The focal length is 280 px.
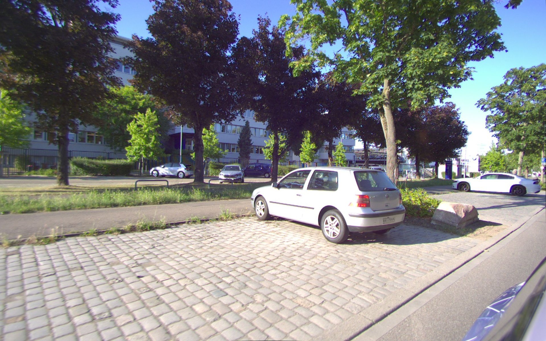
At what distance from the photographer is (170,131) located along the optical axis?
48.2 meters

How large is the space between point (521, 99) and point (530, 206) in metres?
20.6

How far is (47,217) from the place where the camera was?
6.23 metres

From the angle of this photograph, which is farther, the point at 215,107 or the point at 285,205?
the point at 215,107

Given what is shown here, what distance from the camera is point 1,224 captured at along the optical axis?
5.48m

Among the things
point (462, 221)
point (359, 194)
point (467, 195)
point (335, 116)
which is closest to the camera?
point (359, 194)

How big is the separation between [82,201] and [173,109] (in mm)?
12753

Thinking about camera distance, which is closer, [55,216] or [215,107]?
[55,216]

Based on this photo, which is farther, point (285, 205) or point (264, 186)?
point (264, 186)

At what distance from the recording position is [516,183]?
19083 millimetres

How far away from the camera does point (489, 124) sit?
31237 millimetres

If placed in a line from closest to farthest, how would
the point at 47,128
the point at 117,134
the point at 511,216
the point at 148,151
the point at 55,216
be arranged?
the point at 55,216 < the point at 511,216 < the point at 47,128 < the point at 148,151 < the point at 117,134

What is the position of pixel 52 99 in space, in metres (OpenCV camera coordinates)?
(-9.33, -2.80, 12.14)

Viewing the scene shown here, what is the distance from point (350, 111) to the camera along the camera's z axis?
2372 cm

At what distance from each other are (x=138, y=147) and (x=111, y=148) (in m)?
10.9

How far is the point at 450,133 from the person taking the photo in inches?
1428

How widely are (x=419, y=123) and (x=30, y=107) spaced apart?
1305 inches

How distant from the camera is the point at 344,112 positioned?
24.5 meters

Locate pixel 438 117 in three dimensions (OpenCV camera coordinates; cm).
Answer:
(2119, -602, 3536)

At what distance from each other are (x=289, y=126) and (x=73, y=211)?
14.9 meters

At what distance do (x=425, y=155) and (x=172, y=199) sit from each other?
122 feet

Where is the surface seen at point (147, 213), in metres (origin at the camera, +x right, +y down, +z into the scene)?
(-3.12, 1.13, 7.20)

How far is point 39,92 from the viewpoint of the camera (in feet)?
37.5
